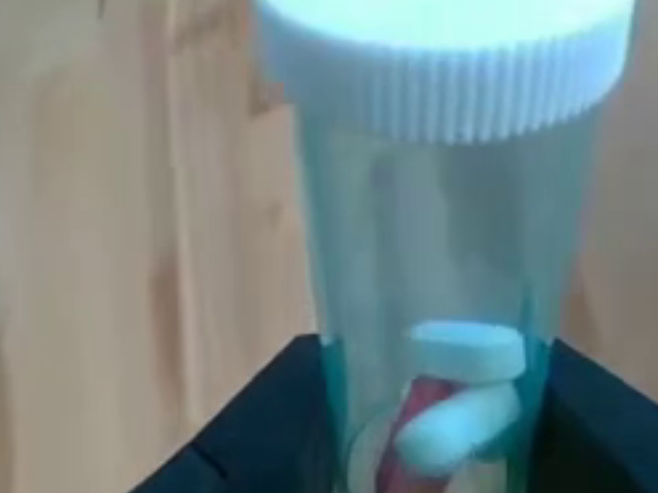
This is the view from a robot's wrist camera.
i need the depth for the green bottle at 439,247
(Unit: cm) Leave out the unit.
6.8
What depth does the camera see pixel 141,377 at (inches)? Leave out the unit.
15.3
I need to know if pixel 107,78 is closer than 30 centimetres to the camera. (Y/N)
N
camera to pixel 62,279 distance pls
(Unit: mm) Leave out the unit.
426
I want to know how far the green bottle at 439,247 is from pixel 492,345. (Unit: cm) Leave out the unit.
1.3
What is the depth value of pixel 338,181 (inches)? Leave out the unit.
2.7
